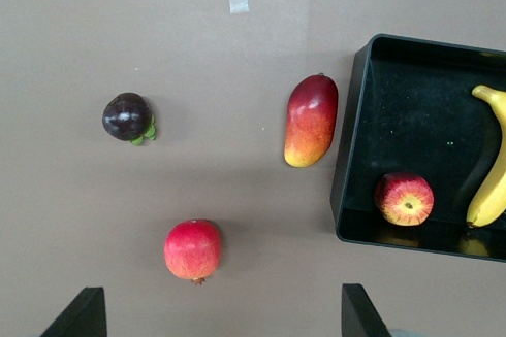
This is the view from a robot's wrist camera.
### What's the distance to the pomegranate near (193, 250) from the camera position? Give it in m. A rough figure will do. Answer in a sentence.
Seen from the camera, the pomegranate near (193, 250) lies at a depth of 0.51 m.

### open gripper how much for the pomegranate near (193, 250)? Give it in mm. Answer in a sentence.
For the pomegranate near (193, 250), the width is 75 mm.

